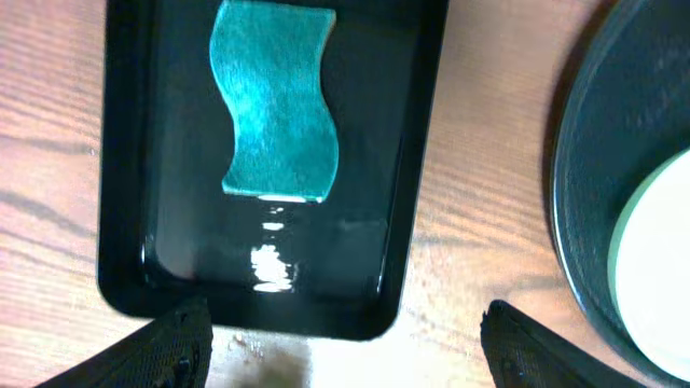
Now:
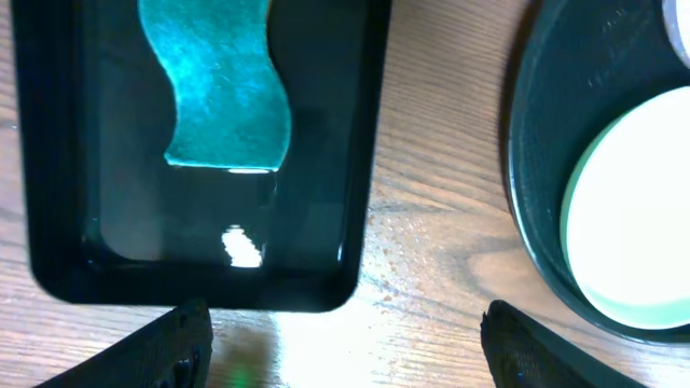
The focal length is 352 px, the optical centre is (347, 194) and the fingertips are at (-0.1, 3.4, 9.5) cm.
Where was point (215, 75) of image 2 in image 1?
[272, 110]
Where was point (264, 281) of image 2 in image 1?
[301, 305]
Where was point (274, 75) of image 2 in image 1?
[325, 111]
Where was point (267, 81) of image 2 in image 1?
[319, 116]
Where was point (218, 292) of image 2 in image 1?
[255, 313]
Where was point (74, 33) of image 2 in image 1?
[152, 74]
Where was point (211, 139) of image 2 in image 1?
[265, 169]
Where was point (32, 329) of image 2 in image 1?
[89, 338]
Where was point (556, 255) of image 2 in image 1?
[603, 298]
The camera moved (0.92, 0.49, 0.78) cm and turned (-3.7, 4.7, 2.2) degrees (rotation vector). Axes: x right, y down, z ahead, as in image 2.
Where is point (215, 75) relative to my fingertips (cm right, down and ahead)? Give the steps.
Match in image 1: (272, 110)
Lens distortion: small
Without the rotation = (272, 110) rotated by (3.7, -4.7, -2.2) degrees = (236, 87)
Parallax in x = 236 - 215 = 21 px
Pixels from centre = 236 - 347 = -111 px
Depth = (focal length · move right - pixels from centre · move ahead) / parallax = (352 · 0.92 - (-111) · 0.78) / 21 = (323.84 - (-86.58)) / 21 = 410.42 / 21 = 19.5 cm
Right of the camera = (x - centre x) · depth / focal length = (215 - 347) · 19.5 / 352 = -7.3 cm
Down from the camera = (y - centre y) · depth / focal length = (75 - 194) · 19.5 / 352 = -6.6 cm
Offset = (right, down, depth) - fingertips = (-7.3, -6.6, 19.5) - (-0.1, 3.4, 9.5) = (-7.2, -10.0, 10.0) cm
Between the fingers? no
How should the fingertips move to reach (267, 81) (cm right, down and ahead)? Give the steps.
Match in image 1: (319, 116)
Lens distortion: small
Without the rotation = (319, 116) rotated by (3.7, -4.7, -2.2) degrees = (285, 93)
Parallax in x = 285 - 267 = 18 px
Pixels from centre = 285 - 347 = -62 px
Depth = (focal length · move right - pixels from centre · move ahead) / parallax = (352 · 0.92 - (-62) · 0.78) / 18 = (323.84 - (-48.36)) / 18 = 372.2 / 18 = 20.7 cm
Right of the camera = (x - centre x) · depth / focal length = (267 - 347) · 20.7 / 352 = -4.7 cm
Down from the camera = (y - centre y) · depth / focal length = (81 - 194) · 20.7 / 352 = -6.6 cm
Offset = (right, down, depth) - fingertips = (-4.7, -6.6, 20.7) - (-0.1, 3.4, 9.5) = (-4.6, -10.0, 11.2) cm
Between the fingers? no
